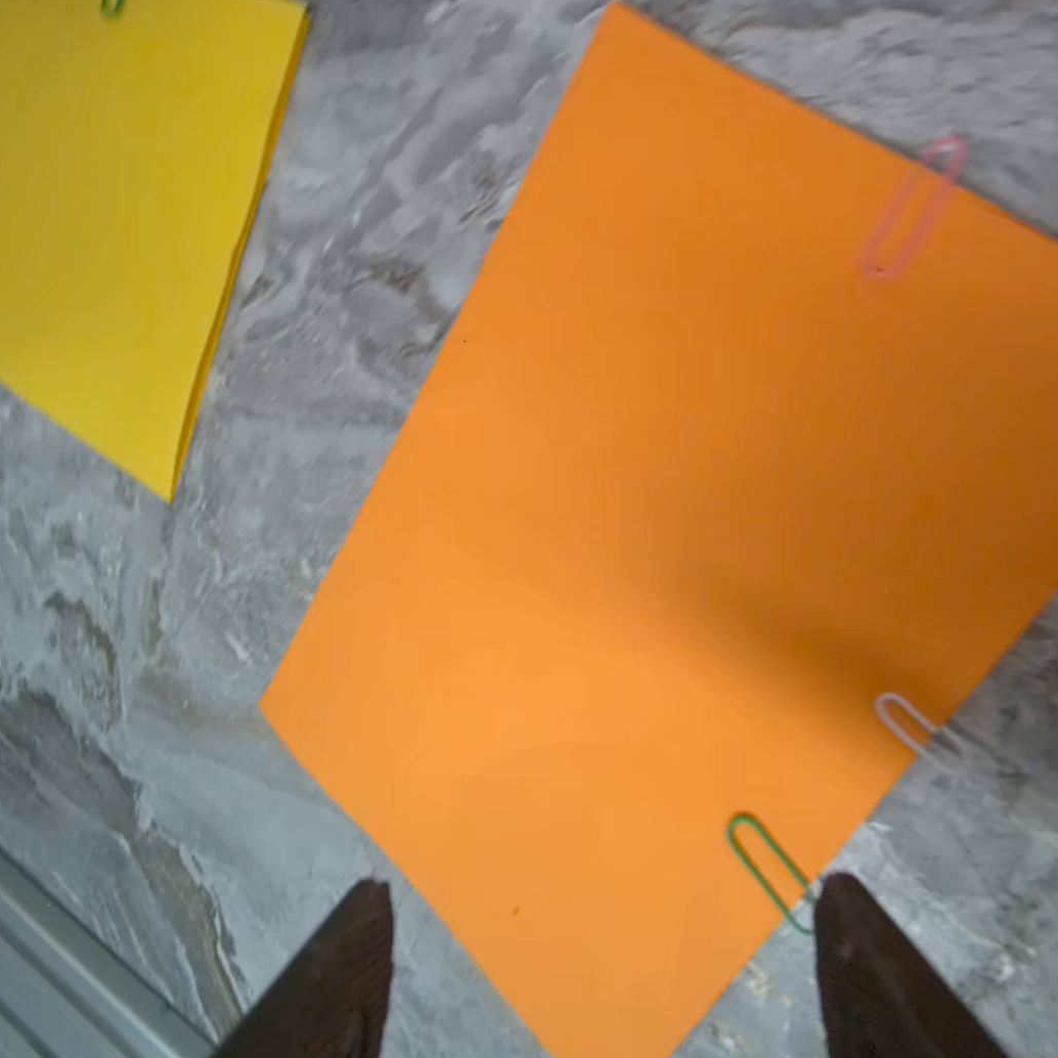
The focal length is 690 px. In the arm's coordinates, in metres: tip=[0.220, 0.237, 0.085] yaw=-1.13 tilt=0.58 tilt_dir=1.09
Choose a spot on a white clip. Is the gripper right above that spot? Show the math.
White clip: pixel (889, 700)
Going straight down, the gripper lands at: (727, 751)
Gap right in the image: about 0.035 m
Gap up in the image: about 0.014 m
Image right, in the arm's axes = (cos(yaw), sin(yaw)) = (cos(-1.13), sin(-1.13)) = (0.427, -0.904)
Image up, in the arm's axes = (-sin(yaw), cos(yaw)) = (0.904, 0.427)
Move = gap right * image right + gap up * image up = 0.035 * (0.427, -0.904) + 0.014 * (0.904, 0.427) = (0.028, -0.026) m
New position = tip + move = (0.220, 0.237) + (0.028, -0.026) = (0.248, 0.211) m
Distance to move = sqrt(0.028^2 + (-0.026)^2) = 0.038 m
Lined up (within 0.02 m)? 0.038 >= 0.02, so no
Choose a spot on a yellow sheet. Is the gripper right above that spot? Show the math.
Yellow sheet: pixel (78, 133)
Going straight down, the gripper lands at: (727, 751)
Gap right in the image: about -0.227 m
Gap up in the image: about 0.175 m
Image right, in the arm's axes = (cos(yaw), sin(yaw)) = (cos(-1.13), sin(-1.13)) = (0.427, -0.904)
Image up, in the arm's axes = (-sin(yaw), cos(yaw)) = (0.904, 0.427)
Move = gap right * image right + gap up * image up = -0.227 * (0.427, -0.904) + 0.175 * (0.904, 0.427) = (0.061, 0.280) m
New position = tip + move = (0.220, 0.237) + (0.061, 0.280) = (0.281, 0.517) m
Distance to move = sqrt(0.061^2 + 0.280^2) = 0.287 m
Lined up (within 0.02 m)? 0.287 >= 0.02, so no
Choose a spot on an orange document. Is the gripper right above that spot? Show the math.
Orange document: pixel (746, 487)
Going straight down, the gripper lands at: (727, 751)
Gap right in the image: about 0.004 m
Gap up in the image: about 0.059 m
Image right, in the arm's axes = (cos(yaw), sin(yaw)) = (cos(-1.13), sin(-1.13)) = (0.427, -0.904)
Image up, in the arm's axes = (-sin(yaw), cos(yaw)) = (0.904, 0.427)
Move = gap right * image right + gap up * image up = 0.004 * (0.427, -0.904) + 0.059 * (0.904, 0.427) = (0.055, 0.022) m
New position = tip + move = (0.220, 0.237) + (0.055, 0.022) = (0.275, 0.259) m
Distance to move = sqrt(0.055^2 + 0.022^2) = 0.059 m
Lined up (within 0.02 m)? 0.059 >= 0.02, so no
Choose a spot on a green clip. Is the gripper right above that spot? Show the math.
Green clip: pixel (740, 820)
Going straight down, the gripper lands at: (727, 751)
Gap right in the image: about 0.003 m
Gap up in the image: about -0.016 m
Image right, in the arm's axes = (cos(yaw), sin(yaw)) = (cos(-1.13), sin(-1.13)) = (0.427, -0.904)
Image up, in the arm's axes = (-sin(yaw), cos(yaw)) = (0.904, 0.427)
Move = gap right * image right + gap up * image up = 0.003 * (0.427, -0.904) + (-0.016) * (0.904, 0.427) = (-0.013, -0.010) m
New position = tip + move = (0.220, 0.237) + (-0.013, -0.010) = (0.207, 0.227) m
Distance to move = sqrt((-0.013)^2 + (-0.010)^2) = 0.016 m
Lined up (within 0.02 m)? 0.016 < 0.02, so yes
